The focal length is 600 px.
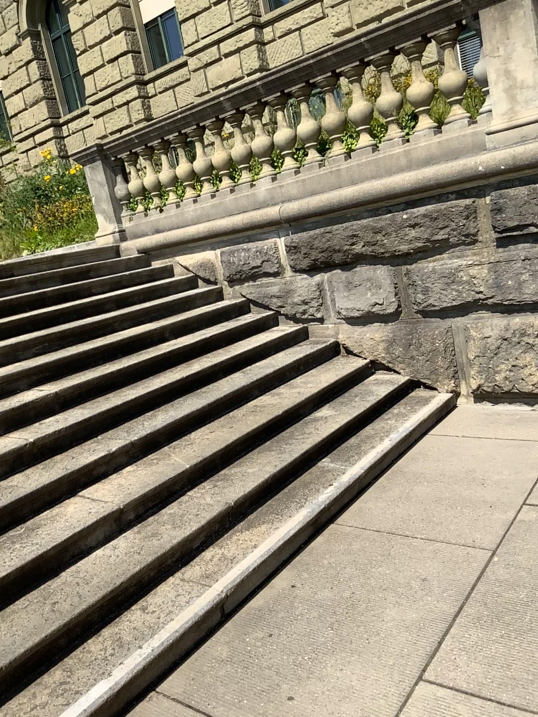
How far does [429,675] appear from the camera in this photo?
2.02 metres

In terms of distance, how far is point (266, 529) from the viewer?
2.99 meters

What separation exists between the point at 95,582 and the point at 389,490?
5.61 ft

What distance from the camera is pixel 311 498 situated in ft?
10.8

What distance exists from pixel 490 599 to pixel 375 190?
3.19m

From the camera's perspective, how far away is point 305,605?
8.35 feet

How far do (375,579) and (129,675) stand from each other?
109cm

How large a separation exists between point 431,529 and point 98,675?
1643mm

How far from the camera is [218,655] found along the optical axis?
91.7 inches

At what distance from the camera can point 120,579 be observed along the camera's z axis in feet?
8.36

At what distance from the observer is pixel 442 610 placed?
2.33 meters

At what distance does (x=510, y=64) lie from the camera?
3893 millimetres

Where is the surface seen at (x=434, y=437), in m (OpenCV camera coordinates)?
(1.14, 0.59, 4.09)

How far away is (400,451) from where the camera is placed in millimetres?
3963

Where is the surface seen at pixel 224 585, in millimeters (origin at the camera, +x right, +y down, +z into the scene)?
(-188, 1016, 2580)

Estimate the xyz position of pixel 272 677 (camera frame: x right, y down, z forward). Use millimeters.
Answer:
(15, 1186, 2162)
